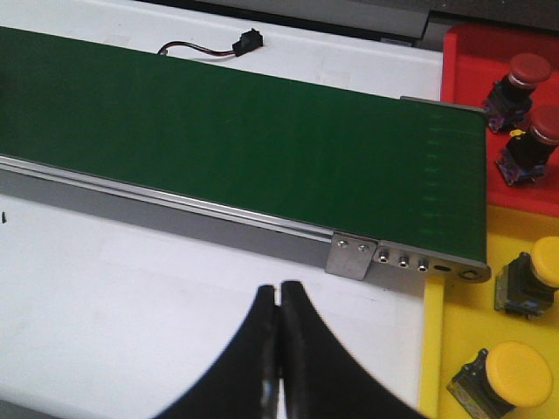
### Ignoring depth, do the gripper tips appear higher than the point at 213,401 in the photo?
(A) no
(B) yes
(B)

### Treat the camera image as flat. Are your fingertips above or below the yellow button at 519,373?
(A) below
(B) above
(B)

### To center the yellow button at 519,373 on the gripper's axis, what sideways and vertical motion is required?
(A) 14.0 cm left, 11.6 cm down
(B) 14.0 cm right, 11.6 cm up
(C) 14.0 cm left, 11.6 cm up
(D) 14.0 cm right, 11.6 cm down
(D)

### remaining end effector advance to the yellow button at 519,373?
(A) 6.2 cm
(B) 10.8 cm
(B)

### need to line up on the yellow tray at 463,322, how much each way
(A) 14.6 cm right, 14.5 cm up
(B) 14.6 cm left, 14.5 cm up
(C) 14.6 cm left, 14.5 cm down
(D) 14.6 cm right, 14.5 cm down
(D)

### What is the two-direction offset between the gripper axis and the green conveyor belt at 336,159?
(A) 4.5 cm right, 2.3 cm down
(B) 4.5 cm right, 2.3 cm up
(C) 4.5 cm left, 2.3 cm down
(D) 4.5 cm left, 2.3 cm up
(A)

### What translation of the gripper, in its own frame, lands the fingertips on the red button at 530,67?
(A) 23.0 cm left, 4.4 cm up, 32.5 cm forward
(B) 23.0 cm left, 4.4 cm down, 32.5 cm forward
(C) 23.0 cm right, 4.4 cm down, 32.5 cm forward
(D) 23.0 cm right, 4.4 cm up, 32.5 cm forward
(D)

